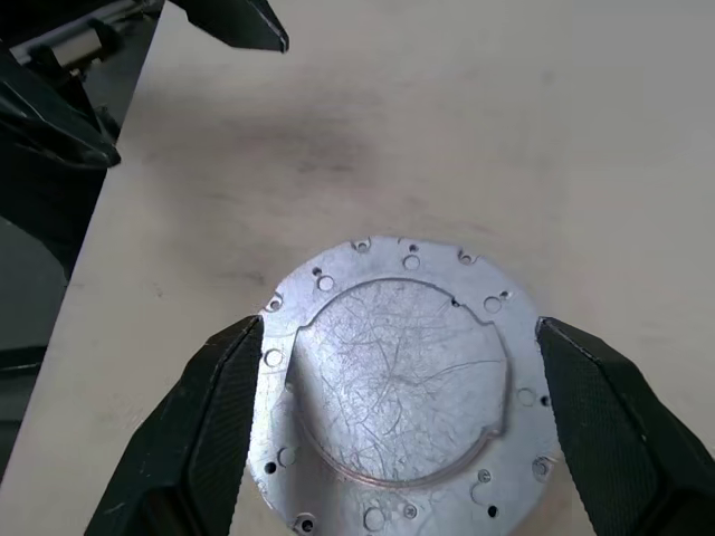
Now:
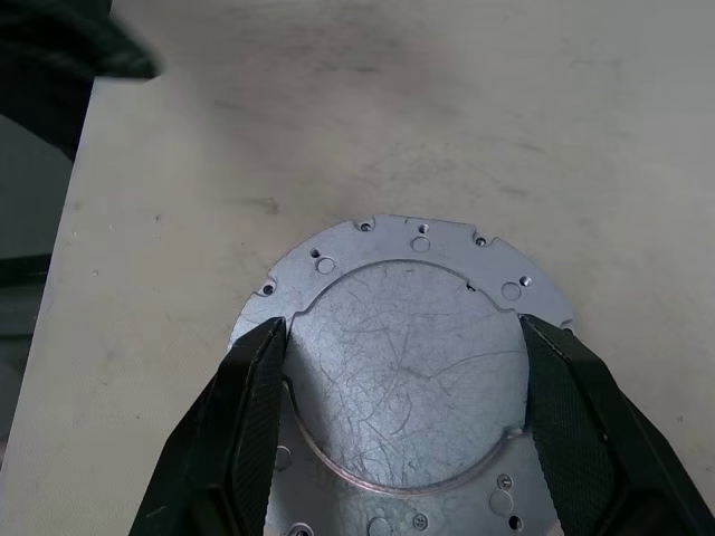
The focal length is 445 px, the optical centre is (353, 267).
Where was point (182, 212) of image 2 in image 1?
[177, 286]
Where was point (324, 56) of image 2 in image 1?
[305, 157]
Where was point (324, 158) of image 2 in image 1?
[306, 238]
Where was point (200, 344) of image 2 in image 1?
hidden
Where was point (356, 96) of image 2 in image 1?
[333, 188]
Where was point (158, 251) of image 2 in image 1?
[153, 321]
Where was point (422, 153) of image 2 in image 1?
[391, 233]
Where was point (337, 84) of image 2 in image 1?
[317, 179]
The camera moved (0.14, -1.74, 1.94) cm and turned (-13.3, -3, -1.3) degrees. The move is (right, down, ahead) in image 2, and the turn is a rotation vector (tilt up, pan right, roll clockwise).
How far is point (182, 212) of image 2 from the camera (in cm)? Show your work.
Match in image 1: (177, 286)
Lens distortion: small
Corrected for the turn = (177, 286) rotated by (13.3, 3, 1.3) degrees = (201, 179)
Parallax in y = 179 - 212 = -33 px
Pixels from centre = 179 - 267 = -88 px
Depth = (focal length * move down - pixels from centre * move ahead) / parallax = (445 * (-1.74) - (-88) * 1.94) / (-33) = (-774.3 - (-170.72)) / (-33) = -603.58 / (-33) = 18.3 cm
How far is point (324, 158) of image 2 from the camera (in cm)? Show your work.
Match in image 1: (306, 238)
Lens distortion: small
Corrected for the turn = (306, 238) rotated by (13.3, 3, 1.3) degrees = (330, 130)
Parallax in y = 130 - 158 = -28 px
Pixels from centre = 130 - 267 = -137 px
Depth = (focal length * move down - pixels from centre * move ahead) / parallax = (445 * (-1.74) - (-137) * 1.94) / (-28) = (-774.3 - (-265.78)) / (-28) = -508.52 / (-28) = 18.2 cm
